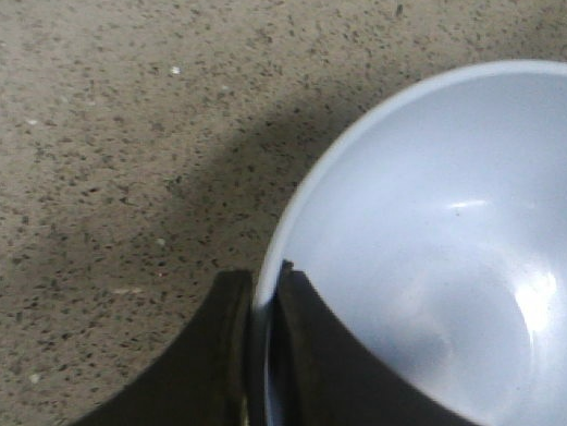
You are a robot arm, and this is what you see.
The nearer to the camera, of point 98,301 and point 297,396, is point 297,396.
From the viewpoint of this photo, point 176,266 is twenty-one centimetres away.
The camera is separated from point 372,3 by twenty-four centimetres.
Looking through the camera, point 493,148 is about sixteen centimetres away.
The depth of point 329,34 is twenty-four centimetres.
